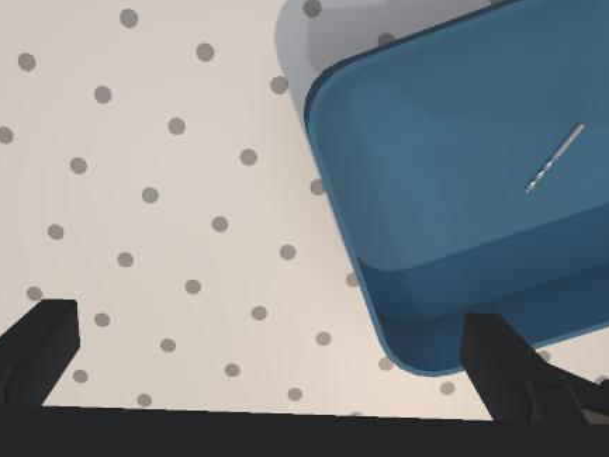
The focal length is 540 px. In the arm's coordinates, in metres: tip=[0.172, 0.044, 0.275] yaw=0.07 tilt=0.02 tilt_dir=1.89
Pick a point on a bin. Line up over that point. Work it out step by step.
Bin: pixel (497, 123)
Spot straight below the gripper: (278, 158)
Offset right in the image ≈ 0.137 m
Offset up in the image ≈ 0.028 m
Image right, in the arm's axes = (cos(yaw), sin(yaw)) = (cos(0.07), sin(0.07)) = (0.998, 0.070)
Image up, in the arm's axes = (-sin(yaw), cos(yaw)) = (-0.070, 0.998)
Move = offset right * image right + offset up * image up = 0.137 * (0.998, 0.070) + 0.028 * (-0.070, 0.998) = (0.135, 0.038) m
Goal = tip + move = (0.172, 0.044) + (0.135, 0.038) = (0.307, 0.082) m
Distance to move = sqrt(0.135^2 + 0.038^2) = 0.140 m
Lined up to begin with (within 0.02 m)? 0.140 >= 0.02, so no
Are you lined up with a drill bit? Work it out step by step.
Drill bit: pixel (557, 153)
Spot straight below the gripper: (278, 158)
Offset right in the image ≈ 0.176 m
Offset up in the image ≈ 0.011 m
Image right, in the arm's axes = (cos(yaw), sin(yaw)) = (cos(0.07), sin(0.07)) = (0.998, 0.070)
Image up, in the arm's axes = (-sin(yaw), cos(yaw)) = (-0.070, 0.998)
Move = offset right * image right + offset up * image up = 0.176 * (0.998, 0.070) + 0.011 * (-0.070, 0.998) = (0.175, 0.023) m
Goal = tip + move = (0.172, 0.044) + (0.175, 0.023) = (0.347, 0.067) m
Distance to move = sqrt(0.175^2 + 0.023^2) = 0.177 m
Lined up (within 0.02 m)? 0.177 >= 0.02, so no
